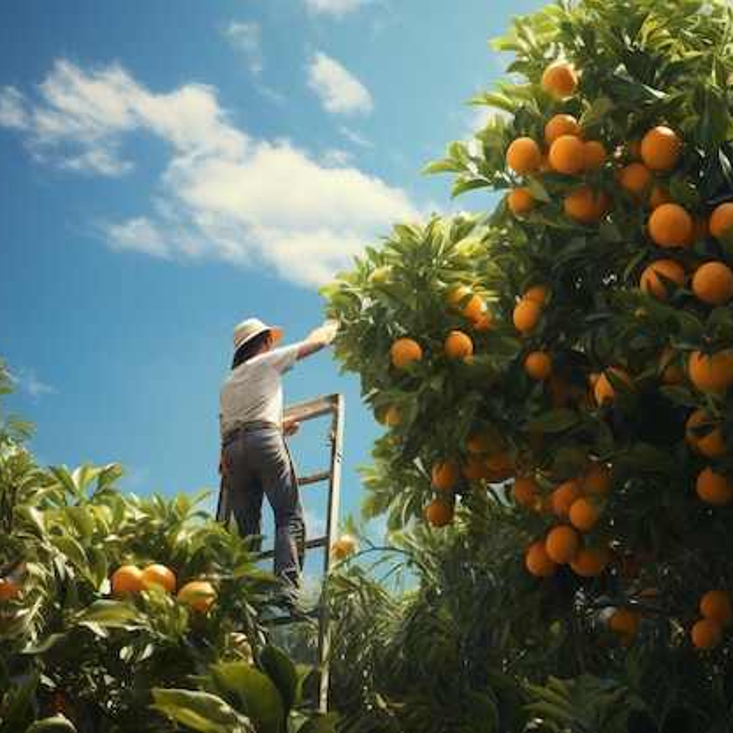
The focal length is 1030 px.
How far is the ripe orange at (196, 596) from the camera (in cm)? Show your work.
Endpoints: (181, 587), (213, 603)
Real span ≈ 9.9 cm
Apparent span = √((213 - 181)² + (603 - 587)²) = 36 px
Depth = focal length · real span / apparent span = 1030 · 9.9 / 36 = 283.2 cm
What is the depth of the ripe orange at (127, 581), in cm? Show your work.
Endpoints: (110, 581), (143, 581)
Real span ≈ 9.0 cm
Apparent span = 143 - 110 = 33 px
Depth = focal length · real span / apparent span = 1030 · 9.0 / 33 = 280.9 cm
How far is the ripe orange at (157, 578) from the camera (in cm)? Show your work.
Endpoints: (142, 570), (176, 583)
Real span ≈ 10.1 cm
Apparent span = √((176 - 142)² + (583 - 570)²) = 36 px
Depth = focal length · real span / apparent span = 1030 · 10.1 / 36 = 289.0 cm
